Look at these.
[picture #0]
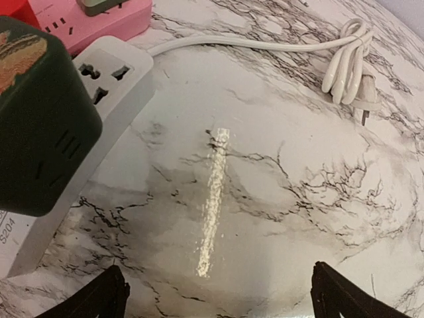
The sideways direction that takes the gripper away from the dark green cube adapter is right.
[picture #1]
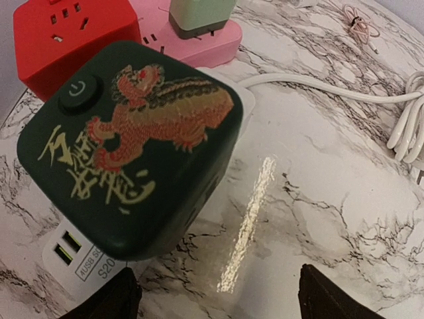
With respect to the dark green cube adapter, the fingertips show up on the right side of the frame.
